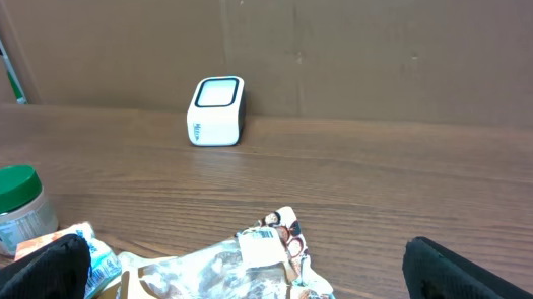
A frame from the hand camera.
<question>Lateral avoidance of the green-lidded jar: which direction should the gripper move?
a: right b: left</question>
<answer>a</answer>
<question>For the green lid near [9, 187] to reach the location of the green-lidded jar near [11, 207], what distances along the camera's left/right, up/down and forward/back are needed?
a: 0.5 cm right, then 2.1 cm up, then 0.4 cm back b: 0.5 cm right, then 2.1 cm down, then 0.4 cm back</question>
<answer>b</answer>
